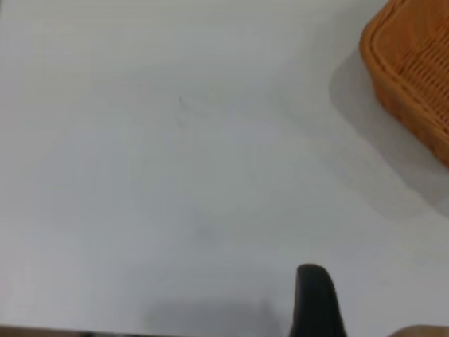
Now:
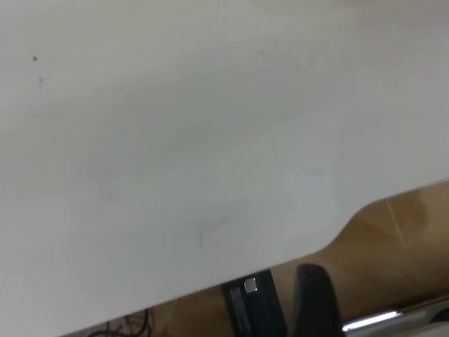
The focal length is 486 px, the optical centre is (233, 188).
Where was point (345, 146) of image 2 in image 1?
[411, 269]
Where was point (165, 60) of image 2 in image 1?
[284, 141]
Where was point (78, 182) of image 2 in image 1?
[179, 215]
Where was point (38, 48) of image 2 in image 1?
[187, 96]
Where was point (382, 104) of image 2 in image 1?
out of view
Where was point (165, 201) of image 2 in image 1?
[243, 258]
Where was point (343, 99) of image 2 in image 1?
[423, 228]
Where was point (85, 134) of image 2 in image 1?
[199, 178]
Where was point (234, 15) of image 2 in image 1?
[354, 125]
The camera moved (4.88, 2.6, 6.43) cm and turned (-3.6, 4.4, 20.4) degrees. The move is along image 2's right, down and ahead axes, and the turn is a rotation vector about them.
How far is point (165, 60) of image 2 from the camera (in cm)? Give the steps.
Match in image 1: (284, 141)
Lens distortion: small
Corrected for the turn = (284, 141) rotated by (3.6, -4.4, -20.4) degrees = (223, 102)
Shift in x = 223 - 165 = 58 px
Pixels from centre = 223 - 233 = -10 px
Depth = (focal length * move right - pixels from centre * move ahead) / shift = (486 * 4.88 - (-10) * 6.43) / 58 = (2371.68 - (-64.3)) / 58 = 2435.98 / 58 = 42.0 cm
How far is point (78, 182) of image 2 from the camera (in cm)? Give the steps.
Match in image 1: (179, 215)
Lens distortion: small
Corrected for the turn = (179, 215) rotated by (3.6, -4.4, -20.4) degrees = (149, 209)
Shift in x = 149 - 78 = 71 px
Pixels from centre = 149 - 233 = -84 px
Depth = (focal length * move right - pixels from centre * move ahead) / shift = (486 * 4.88 - (-84) * 6.43) / 71 = (2371.68 - (-540.12)) / 71 = 2911.8 / 71 = 41.0 cm
